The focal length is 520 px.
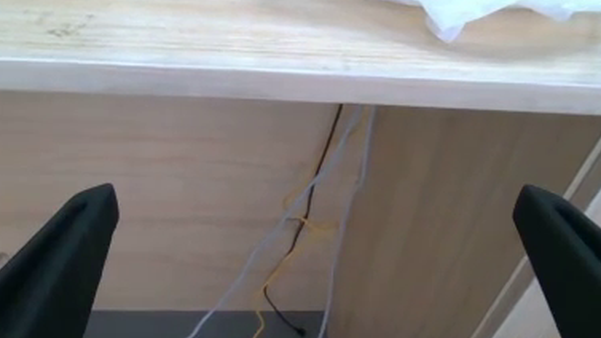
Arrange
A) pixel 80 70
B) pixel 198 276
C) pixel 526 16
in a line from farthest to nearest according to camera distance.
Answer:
1. pixel 198 276
2. pixel 526 16
3. pixel 80 70

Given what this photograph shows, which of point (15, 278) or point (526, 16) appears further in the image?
point (526, 16)

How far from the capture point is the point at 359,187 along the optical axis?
3.064ft

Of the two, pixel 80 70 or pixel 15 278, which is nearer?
pixel 15 278

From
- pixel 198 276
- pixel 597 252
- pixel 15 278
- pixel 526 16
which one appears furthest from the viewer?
pixel 198 276

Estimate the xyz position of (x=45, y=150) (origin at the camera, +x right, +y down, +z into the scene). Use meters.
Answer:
(-0.431, -0.029, 0.871)

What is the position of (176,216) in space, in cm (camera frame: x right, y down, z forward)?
(-23.9, 9.3, 98.7)

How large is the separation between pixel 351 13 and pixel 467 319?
346 mm

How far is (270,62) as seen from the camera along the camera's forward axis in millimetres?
301

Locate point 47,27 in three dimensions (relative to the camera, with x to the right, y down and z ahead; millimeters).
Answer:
(-145, -80, 301)

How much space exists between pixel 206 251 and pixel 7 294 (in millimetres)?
992

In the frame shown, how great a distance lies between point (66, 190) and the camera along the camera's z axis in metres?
0.932

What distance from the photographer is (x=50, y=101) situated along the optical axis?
809 mm

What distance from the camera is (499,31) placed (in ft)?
1.162

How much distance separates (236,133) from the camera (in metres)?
0.871

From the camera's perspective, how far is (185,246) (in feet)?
3.438

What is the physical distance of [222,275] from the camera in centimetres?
111.3

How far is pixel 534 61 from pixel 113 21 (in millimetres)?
251

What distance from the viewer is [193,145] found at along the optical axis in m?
0.880

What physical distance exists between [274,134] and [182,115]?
0.500 feet

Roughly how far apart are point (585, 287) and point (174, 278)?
3.559ft

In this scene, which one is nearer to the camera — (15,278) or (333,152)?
(15,278)

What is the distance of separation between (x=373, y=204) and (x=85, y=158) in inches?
19.38
